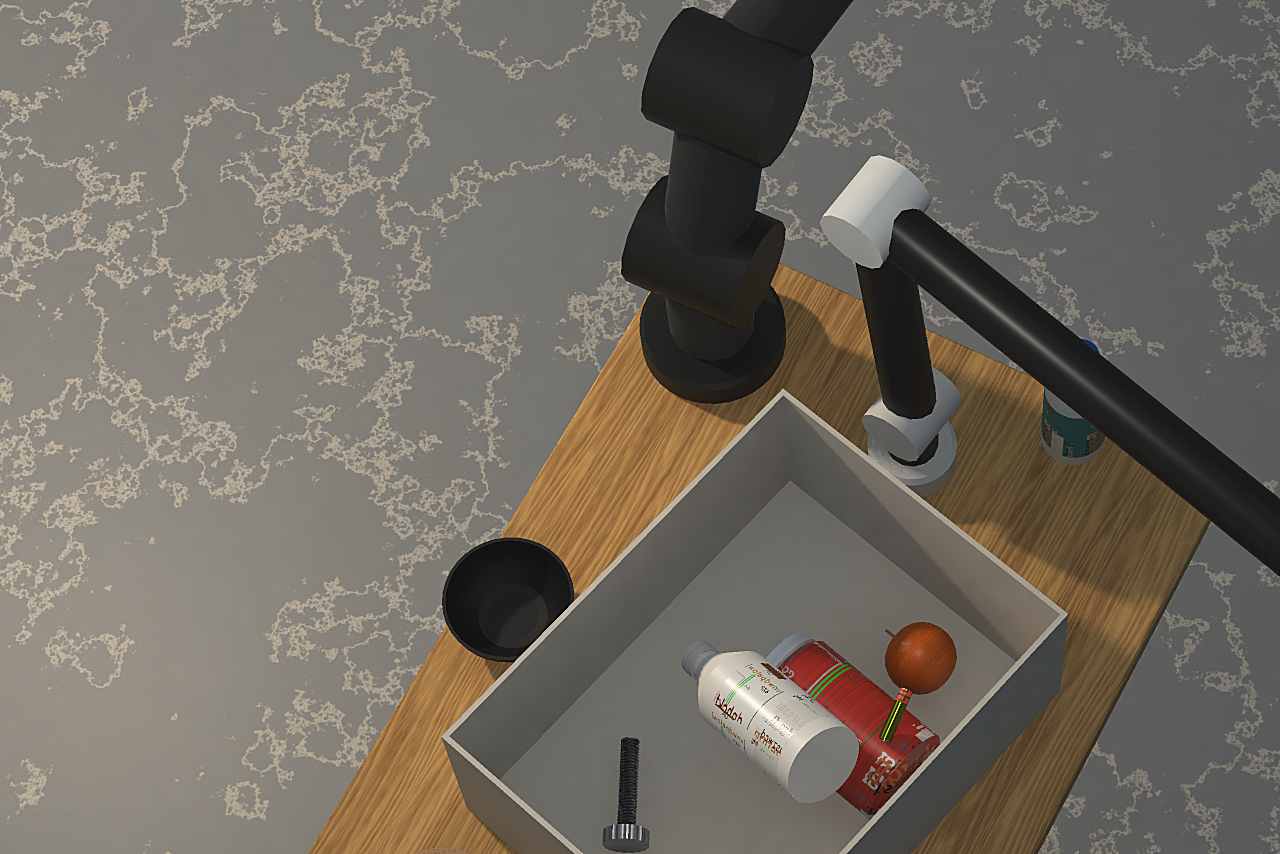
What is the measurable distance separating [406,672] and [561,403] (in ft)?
1.157

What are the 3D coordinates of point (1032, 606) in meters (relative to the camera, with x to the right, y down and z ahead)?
(0.311, 0.142, 2.715)

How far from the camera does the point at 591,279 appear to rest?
3.839 meters

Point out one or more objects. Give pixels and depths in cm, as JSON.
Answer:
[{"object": "bolt", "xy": [626, 823], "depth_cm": 278.3}, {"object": "battery", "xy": [895, 715], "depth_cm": 272.4}]

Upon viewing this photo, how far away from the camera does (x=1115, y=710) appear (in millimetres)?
3576

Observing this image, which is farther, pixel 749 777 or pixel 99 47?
pixel 99 47

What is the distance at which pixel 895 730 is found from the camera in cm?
272.5

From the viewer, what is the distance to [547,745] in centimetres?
284.3

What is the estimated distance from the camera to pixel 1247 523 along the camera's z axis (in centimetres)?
249.5

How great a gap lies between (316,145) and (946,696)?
1381mm

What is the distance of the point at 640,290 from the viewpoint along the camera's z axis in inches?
150.72

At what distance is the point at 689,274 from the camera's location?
110.48 inches

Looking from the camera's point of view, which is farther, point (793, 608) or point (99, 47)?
point (99, 47)

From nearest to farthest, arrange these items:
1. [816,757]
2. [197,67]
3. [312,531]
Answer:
[816,757], [312,531], [197,67]

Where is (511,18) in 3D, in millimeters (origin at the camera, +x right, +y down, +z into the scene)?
(-150, -477, 3994)

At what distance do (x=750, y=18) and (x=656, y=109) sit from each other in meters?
0.104

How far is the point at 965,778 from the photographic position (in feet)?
9.070

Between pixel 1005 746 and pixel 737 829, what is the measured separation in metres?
0.230
